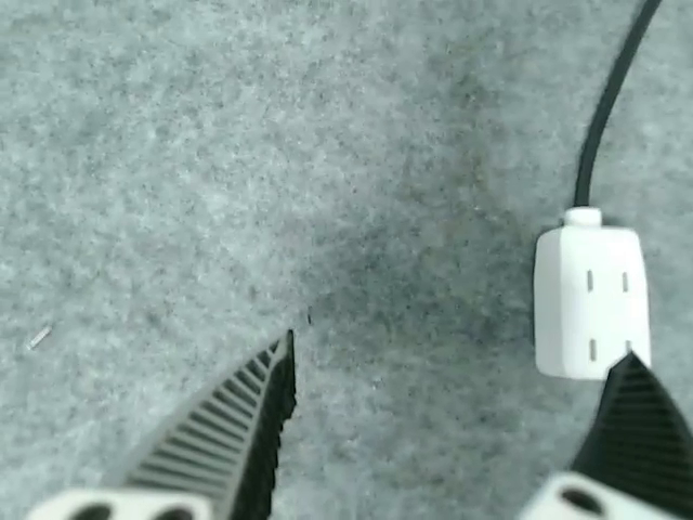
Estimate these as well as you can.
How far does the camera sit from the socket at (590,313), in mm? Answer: 154mm.
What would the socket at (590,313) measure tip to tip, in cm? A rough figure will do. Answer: 6cm, roughly.
